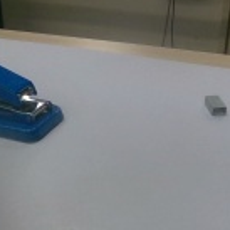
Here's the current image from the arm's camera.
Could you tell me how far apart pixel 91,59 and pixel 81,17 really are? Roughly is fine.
About 49 inches
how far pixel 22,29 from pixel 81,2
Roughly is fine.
About 14 inches
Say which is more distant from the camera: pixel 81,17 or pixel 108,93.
Pixel 81,17
